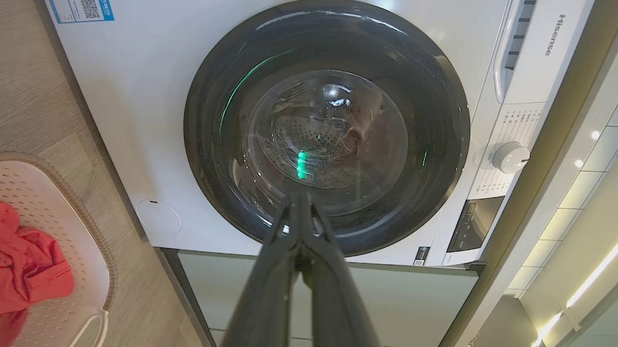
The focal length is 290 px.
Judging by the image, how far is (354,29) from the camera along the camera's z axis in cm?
36.8

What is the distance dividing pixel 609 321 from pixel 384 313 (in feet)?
3.11

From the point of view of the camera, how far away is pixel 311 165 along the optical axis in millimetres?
554

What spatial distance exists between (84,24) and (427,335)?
1.12 m

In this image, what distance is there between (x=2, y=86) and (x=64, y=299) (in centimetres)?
34.1

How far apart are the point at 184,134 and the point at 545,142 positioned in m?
0.62

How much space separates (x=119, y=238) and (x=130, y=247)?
4.9 cm

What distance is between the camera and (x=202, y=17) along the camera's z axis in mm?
408

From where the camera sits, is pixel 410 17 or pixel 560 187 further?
pixel 560 187

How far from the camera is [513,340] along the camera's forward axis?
4.331 feet

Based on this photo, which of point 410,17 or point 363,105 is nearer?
point 410,17

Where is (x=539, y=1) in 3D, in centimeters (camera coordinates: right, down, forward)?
(30.0, -22.4, 35.0)

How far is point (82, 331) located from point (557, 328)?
1701 millimetres

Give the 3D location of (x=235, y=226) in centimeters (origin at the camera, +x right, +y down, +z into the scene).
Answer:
(-15.3, 11.1, 59.3)

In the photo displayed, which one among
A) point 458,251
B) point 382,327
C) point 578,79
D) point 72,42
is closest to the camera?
point 578,79

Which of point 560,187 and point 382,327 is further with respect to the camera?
point 382,327

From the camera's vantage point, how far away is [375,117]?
18.74 inches

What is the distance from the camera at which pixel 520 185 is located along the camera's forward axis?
544mm

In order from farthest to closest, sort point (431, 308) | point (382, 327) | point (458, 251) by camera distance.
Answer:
point (382, 327)
point (431, 308)
point (458, 251)

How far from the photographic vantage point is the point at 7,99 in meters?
0.41

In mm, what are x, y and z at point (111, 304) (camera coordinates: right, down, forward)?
(-315, 209, 445)

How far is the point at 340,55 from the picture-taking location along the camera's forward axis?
1.334ft

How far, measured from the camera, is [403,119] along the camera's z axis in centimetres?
45.9
